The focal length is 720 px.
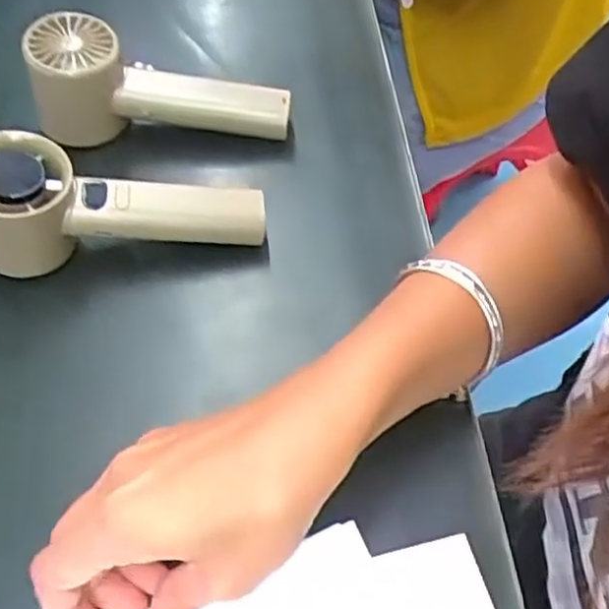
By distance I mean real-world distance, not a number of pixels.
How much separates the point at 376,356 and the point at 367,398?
2.2 cm

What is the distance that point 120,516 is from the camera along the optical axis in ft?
0.855

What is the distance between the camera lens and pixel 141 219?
38.8 centimetres

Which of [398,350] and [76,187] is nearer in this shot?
[398,350]

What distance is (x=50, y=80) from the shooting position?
0.413m

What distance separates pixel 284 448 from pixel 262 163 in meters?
0.239

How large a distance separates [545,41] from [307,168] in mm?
465

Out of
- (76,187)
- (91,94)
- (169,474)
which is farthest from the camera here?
(91,94)

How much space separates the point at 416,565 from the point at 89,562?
0.468 ft

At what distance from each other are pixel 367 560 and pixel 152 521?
0.359ft

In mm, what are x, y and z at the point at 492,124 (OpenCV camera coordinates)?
(201, -192, 773)

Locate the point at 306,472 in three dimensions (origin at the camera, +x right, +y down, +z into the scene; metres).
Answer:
(0.001, 0.062, 0.265)

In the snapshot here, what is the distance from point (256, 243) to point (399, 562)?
18.7 centimetres

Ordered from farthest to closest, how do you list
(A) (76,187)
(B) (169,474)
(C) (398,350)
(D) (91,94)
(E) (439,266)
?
(D) (91,94)
(A) (76,187)
(E) (439,266)
(C) (398,350)
(B) (169,474)

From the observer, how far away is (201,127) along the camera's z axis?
448mm

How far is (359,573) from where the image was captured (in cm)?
31.5

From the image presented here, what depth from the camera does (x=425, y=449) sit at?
1.141ft

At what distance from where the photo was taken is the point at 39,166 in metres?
0.375

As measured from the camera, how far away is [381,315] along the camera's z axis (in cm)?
32.0

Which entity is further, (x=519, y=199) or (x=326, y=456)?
(x=519, y=199)

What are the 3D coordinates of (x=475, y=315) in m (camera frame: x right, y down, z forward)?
(0.075, 0.005, 0.315)

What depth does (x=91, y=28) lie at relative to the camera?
43.4 centimetres
